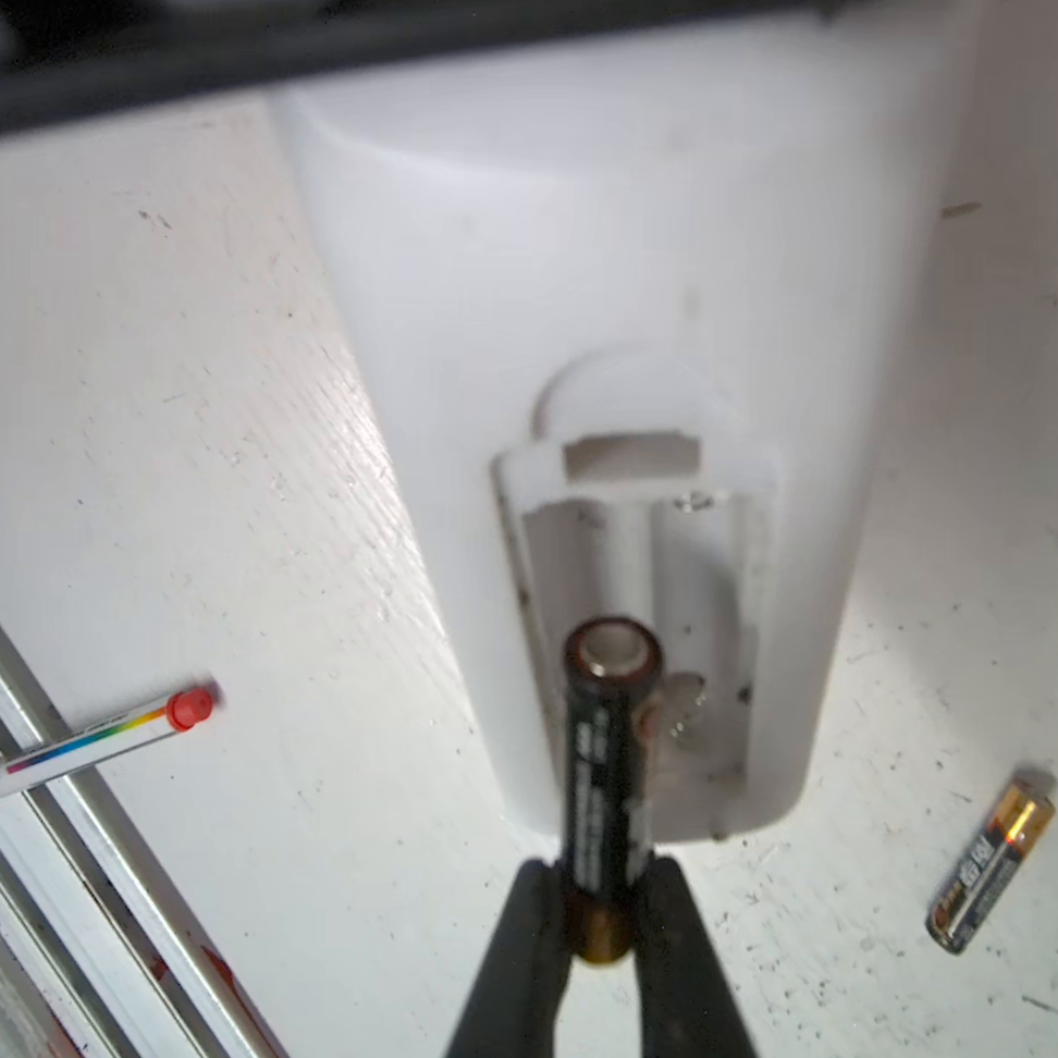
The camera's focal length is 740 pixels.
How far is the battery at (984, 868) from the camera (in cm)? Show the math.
True size ≈ 4.5 cm
Endpoints: (937, 942), (1037, 789)
Size in pixels = √((1037 - 937)² + (942 - 789)²) = 183 px
Depth = focal length × true size / size in pixels = 740 × 4.5 / 183 = 18.2 cm
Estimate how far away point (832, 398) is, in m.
0.063
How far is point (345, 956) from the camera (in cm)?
22.4
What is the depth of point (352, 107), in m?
0.049
